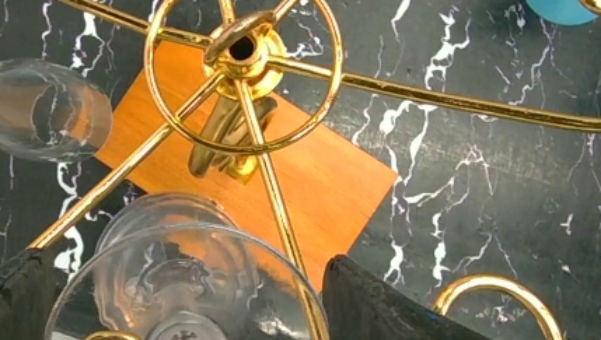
lens-to-surface at x=95, y=48 distance: 48 centimetres.
the surface at x=140, y=80 distance to camera: 47 centimetres.
estimated 3D distance, the surface at x=31, y=163 to the surface at x=338, y=146: 25 centimetres.
Euclidean the surface at x=95, y=48–the surface at x=523, y=248: 38 centimetres.
